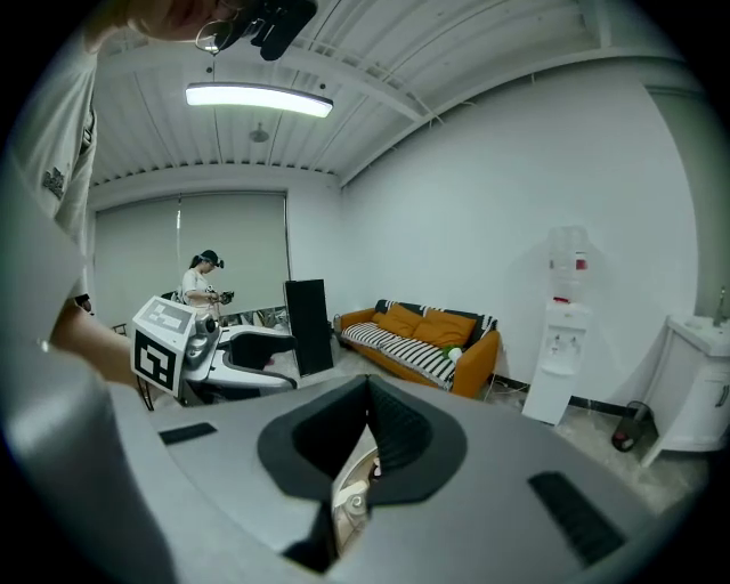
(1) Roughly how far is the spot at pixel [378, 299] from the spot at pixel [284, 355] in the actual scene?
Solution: 5.5 feet.
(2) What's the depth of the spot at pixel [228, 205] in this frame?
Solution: 7.4 feet.
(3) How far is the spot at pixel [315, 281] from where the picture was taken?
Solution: 6.0 feet.
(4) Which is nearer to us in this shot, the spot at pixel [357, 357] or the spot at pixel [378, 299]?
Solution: The spot at pixel [357, 357].
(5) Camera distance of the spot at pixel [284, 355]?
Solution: 7.7 feet.
